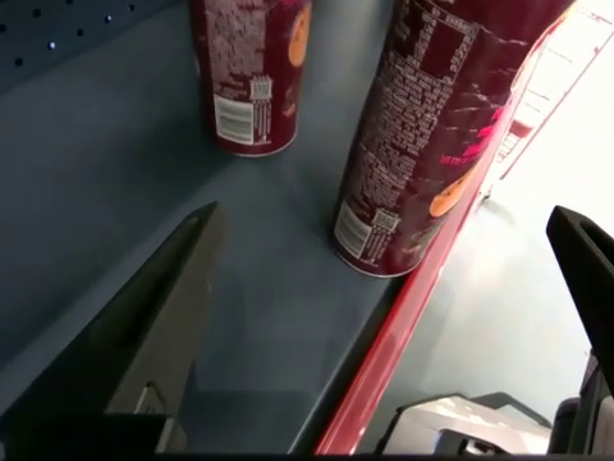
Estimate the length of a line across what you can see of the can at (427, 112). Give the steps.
True span ≈ 5.3 cm
Endpoints: (374, 82), (485, 146)
Span in pixels = sqrt((485 - 374)^2 + (146 - 82)^2) = 128 px
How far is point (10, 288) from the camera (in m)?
0.214
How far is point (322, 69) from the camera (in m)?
0.357
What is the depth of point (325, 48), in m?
0.375
